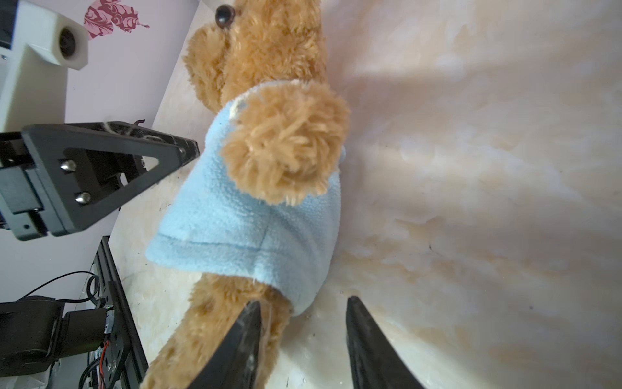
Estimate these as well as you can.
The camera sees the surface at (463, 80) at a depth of 14.5 centimetres.
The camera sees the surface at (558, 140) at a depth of 11.1 centimetres.
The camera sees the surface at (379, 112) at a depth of 17.8 centimetres.
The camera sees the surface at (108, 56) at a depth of 55.5 centimetres.
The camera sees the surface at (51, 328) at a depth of 32.2 centimetres.
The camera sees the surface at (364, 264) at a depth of 15.6 centimetres.
